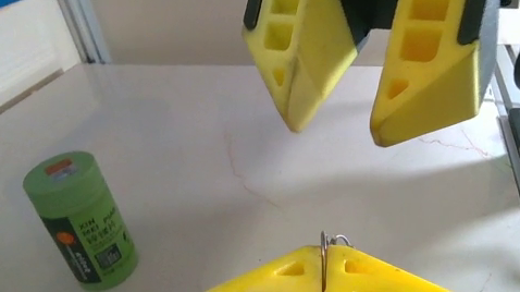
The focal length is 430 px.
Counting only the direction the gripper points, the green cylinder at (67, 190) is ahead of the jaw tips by 0.18 meters.
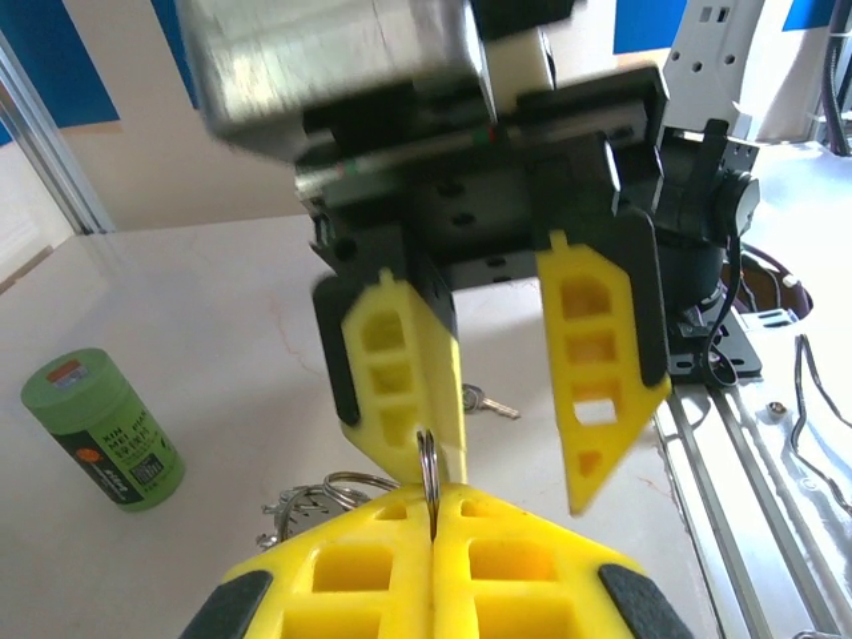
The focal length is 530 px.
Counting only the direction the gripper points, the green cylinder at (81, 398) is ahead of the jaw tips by 0.18 meters.
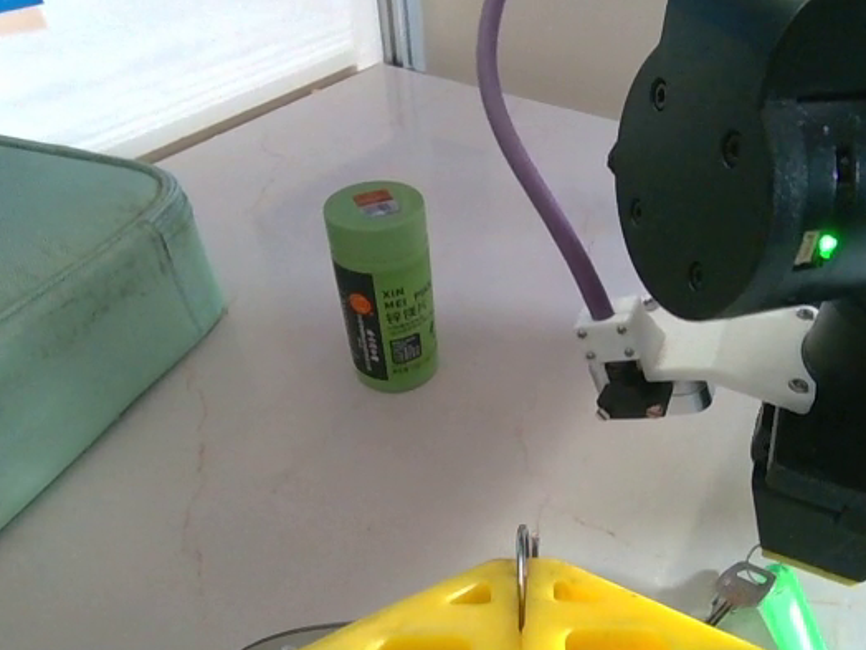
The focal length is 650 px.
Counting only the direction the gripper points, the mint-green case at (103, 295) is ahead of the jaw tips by 0.23 meters.
